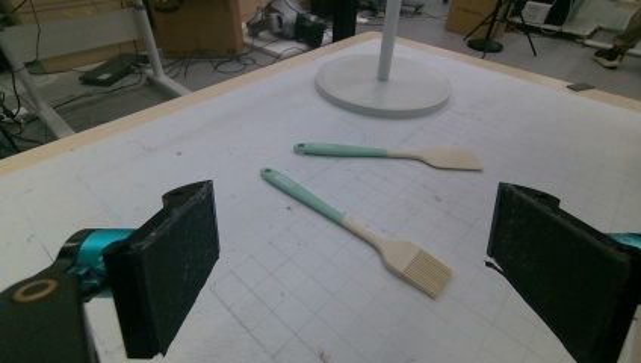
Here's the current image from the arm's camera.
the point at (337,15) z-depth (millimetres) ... 1424
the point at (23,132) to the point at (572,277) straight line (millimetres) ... 2065
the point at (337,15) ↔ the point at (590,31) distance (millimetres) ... 2379
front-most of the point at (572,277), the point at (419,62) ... point at (572,277)
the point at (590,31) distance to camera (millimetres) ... 2556
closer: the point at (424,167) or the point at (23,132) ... point at (424,167)
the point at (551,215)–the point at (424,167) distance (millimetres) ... 298
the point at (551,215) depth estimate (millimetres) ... 72
